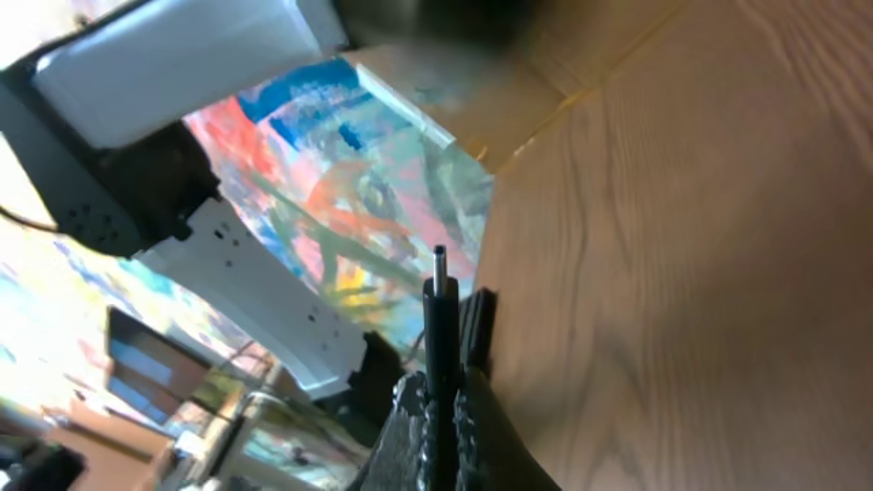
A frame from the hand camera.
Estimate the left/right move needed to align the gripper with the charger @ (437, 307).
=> 1 mm to the right.
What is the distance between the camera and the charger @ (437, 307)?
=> 88 mm.
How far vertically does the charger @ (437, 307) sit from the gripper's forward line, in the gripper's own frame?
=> 23 mm up.
